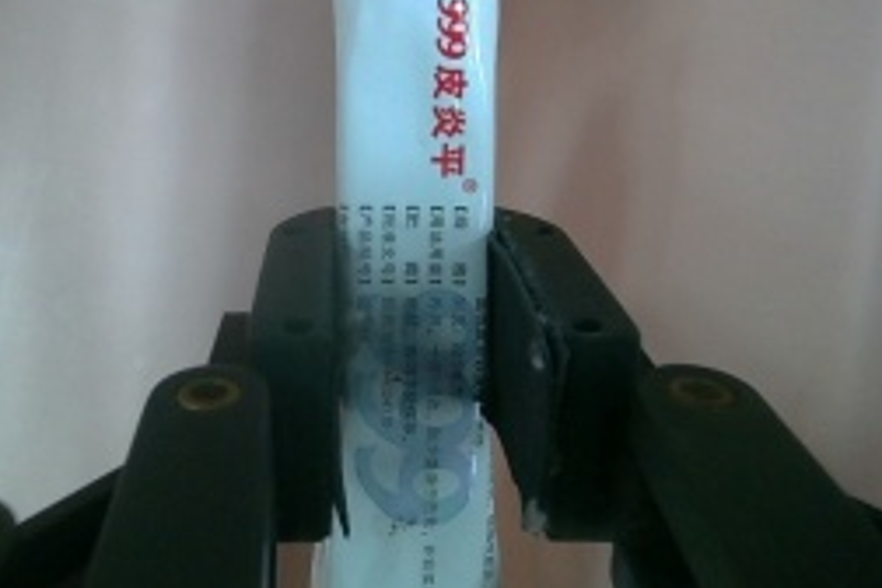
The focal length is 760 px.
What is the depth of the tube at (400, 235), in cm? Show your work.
True size ≈ 1.9 cm
Edge pixels: (337, 233), (487, 239)
Size in the image = √((487 − 337)² + (239 − 233)²) = 150 px
Depth = focal length × true size / size in the image = 760 × 1.9 / 150 = 9.6 cm
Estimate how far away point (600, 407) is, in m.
0.075
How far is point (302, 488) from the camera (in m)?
0.077
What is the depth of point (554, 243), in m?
0.094
